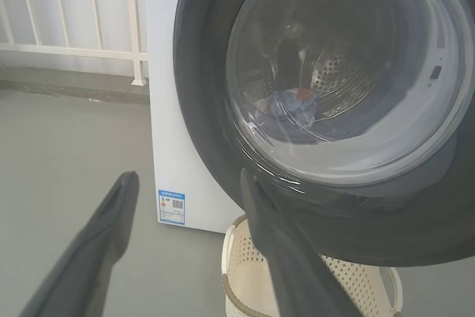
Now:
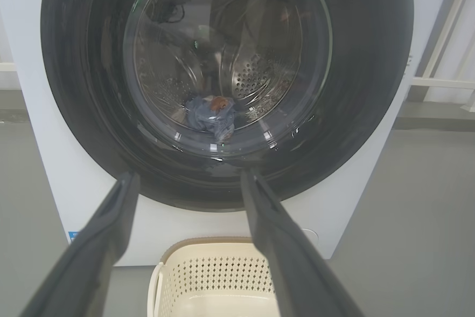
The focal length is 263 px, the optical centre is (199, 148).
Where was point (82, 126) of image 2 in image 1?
[190, 102]
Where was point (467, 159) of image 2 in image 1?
out of view
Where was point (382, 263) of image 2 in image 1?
[447, 274]
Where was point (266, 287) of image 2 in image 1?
hidden
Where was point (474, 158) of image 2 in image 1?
out of view
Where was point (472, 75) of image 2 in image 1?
out of view
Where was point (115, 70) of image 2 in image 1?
[222, 59]
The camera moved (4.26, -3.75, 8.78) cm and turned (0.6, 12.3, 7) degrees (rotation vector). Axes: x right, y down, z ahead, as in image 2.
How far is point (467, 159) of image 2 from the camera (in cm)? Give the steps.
Same point in image 1: out of view, so can't triangulate
Estimated depth ≈ 112.3 cm
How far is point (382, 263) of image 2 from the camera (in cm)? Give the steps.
Same point in image 1: (447, 274)
Lens distortion: too large to triangulate
Estimated depth ≈ 64.6 cm
